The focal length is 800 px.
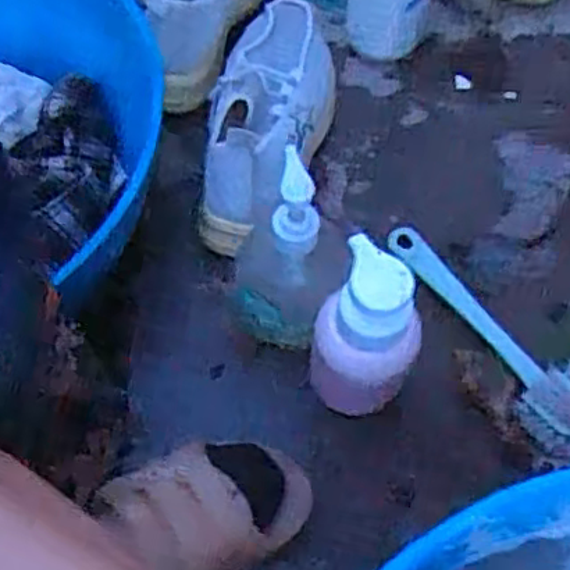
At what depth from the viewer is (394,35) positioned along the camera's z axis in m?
0.728

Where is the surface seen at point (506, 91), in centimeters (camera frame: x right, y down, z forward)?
(19.0, -16.5, 74.3)

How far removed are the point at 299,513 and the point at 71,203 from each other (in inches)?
10.70

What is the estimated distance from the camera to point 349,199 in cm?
70.2

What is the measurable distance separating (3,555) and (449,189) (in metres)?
0.525

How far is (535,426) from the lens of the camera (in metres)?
0.579

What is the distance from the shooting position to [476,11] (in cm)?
76.5

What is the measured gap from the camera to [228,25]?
28.29 inches

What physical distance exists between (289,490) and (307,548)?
40 millimetres

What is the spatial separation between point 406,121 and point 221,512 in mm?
390

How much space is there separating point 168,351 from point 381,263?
0.234 m

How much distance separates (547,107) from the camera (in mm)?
728

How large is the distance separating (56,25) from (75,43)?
2.4 centimetres

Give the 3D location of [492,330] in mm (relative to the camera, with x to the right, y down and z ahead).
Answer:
(151, 35, 607)

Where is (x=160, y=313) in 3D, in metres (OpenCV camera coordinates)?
(-0.103, 0.024, 0.653)

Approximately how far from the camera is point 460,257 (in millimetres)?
657

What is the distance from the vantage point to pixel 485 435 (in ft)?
1.913

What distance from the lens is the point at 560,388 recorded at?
1.880 ft
